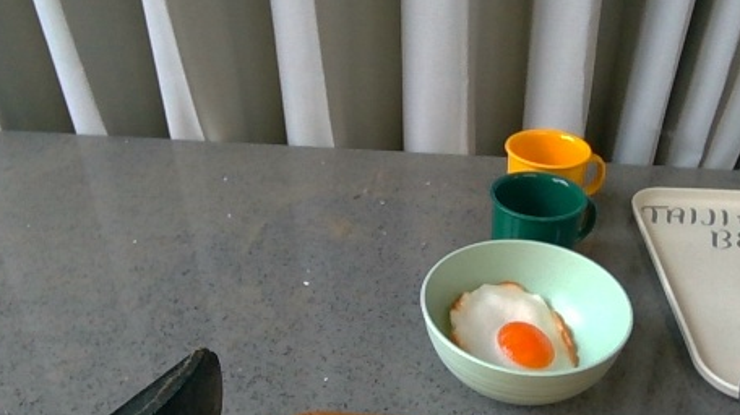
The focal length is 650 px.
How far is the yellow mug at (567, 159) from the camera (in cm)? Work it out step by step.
True size ≈ 9.7 cm
Edge pixels: (505, 143), (605, 170)
Apparent size = √((605 − 505)² + (170 − 143)²) = 104 px
Distance from the camera = focal length × true size ÷ apparent size = 650 × 9.7 ÷ 104 = 60.6 cm
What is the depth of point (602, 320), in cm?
42.0
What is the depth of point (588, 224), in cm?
53.7
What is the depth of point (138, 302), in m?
0.49
